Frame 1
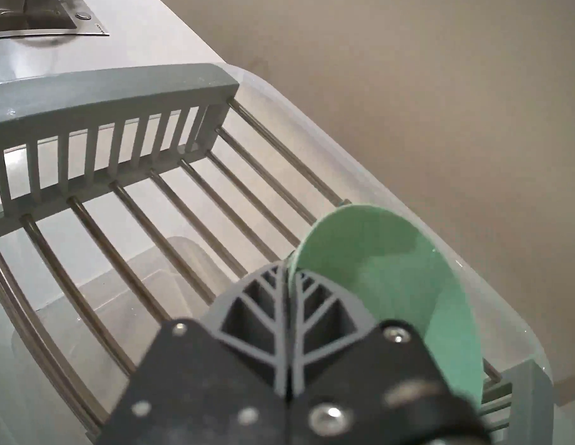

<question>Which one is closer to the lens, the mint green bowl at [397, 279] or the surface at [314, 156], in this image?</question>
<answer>the mint green bowl at [397, 279]</answer>
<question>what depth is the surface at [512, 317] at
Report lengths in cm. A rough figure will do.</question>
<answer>roughly 24 cm</answer>
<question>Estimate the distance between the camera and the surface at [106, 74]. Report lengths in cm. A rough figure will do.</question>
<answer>roughly 18 cm</answer>
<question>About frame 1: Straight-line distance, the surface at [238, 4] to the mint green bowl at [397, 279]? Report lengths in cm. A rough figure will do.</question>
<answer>roughly 114 cm</answer>
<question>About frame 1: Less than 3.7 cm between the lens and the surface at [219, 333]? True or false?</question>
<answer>false</answer>
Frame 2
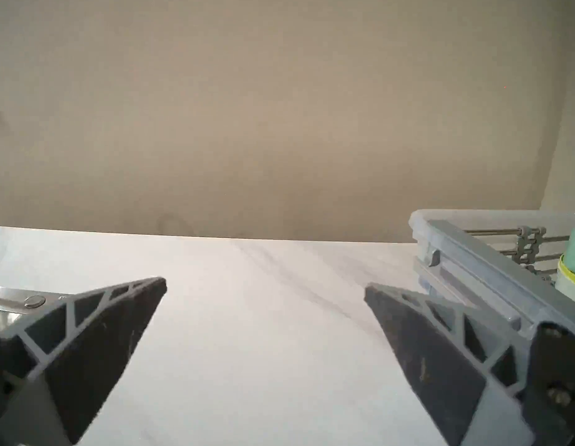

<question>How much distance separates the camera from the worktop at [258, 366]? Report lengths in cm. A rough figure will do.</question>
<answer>roughly 43 cm</answer>
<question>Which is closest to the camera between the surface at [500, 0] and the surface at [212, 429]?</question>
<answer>the surface at [212, 429]</answer>
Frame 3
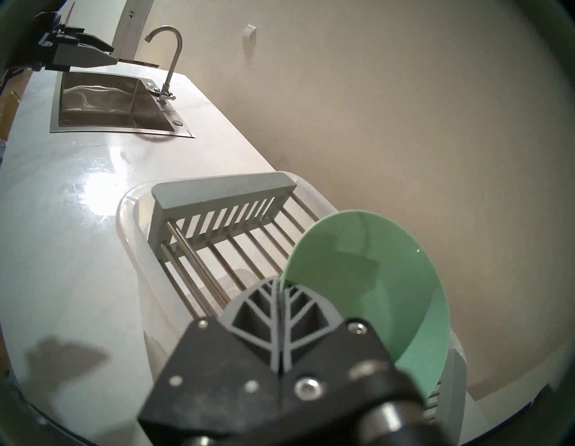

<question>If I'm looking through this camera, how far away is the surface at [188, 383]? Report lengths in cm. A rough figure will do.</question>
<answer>roughly 5 cm</answer>
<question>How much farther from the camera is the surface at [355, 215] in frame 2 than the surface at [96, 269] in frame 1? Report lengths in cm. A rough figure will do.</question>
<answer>79 cm</answer>
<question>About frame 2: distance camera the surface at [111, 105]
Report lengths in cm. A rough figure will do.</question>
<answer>roughly 84 cm</answer>
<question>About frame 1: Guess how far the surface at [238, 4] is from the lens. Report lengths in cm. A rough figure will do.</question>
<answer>roughly 96 cm</answer>
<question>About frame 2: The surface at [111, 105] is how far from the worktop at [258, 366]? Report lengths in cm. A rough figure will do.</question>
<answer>roughly 85 cm</answer>
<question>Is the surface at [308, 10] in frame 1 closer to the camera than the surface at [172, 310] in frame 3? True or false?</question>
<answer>false</answer>
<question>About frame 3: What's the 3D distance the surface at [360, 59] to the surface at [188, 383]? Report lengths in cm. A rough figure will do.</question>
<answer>roughly 111 cm</answer>
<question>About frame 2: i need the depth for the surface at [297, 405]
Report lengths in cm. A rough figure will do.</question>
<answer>roughly 38 cm</answer>
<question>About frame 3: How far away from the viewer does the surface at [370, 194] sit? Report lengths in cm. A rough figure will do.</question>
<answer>roughly 93 cm</answer>
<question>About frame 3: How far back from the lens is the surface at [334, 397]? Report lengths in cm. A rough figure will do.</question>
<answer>roughly 5 cm</answer>
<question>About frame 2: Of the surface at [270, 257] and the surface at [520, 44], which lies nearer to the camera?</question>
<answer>the surface at [270, 257]</answer>
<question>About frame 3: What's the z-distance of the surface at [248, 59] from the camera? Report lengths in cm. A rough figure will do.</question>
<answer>roughly 119 cm</answer>
